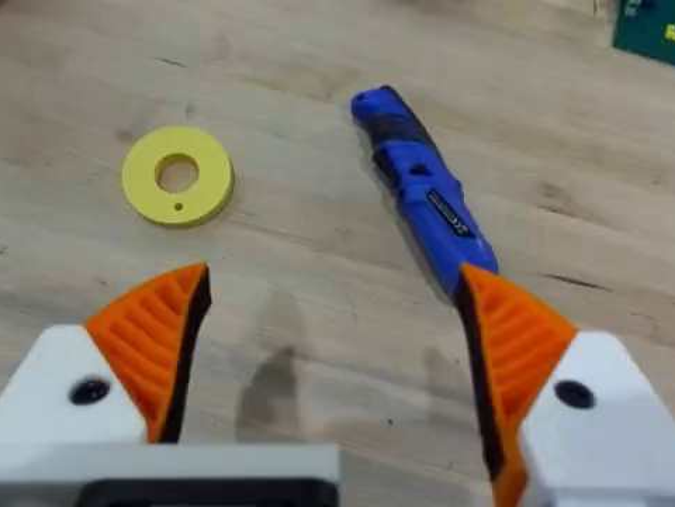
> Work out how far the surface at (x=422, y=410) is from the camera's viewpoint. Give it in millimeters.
405
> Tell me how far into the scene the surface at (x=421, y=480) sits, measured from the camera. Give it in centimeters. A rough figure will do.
39
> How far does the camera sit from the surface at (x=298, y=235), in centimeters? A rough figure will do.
44
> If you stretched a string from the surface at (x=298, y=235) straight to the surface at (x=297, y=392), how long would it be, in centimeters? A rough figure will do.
13
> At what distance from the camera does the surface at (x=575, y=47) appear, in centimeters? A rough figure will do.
52
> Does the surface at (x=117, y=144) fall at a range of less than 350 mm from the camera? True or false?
False
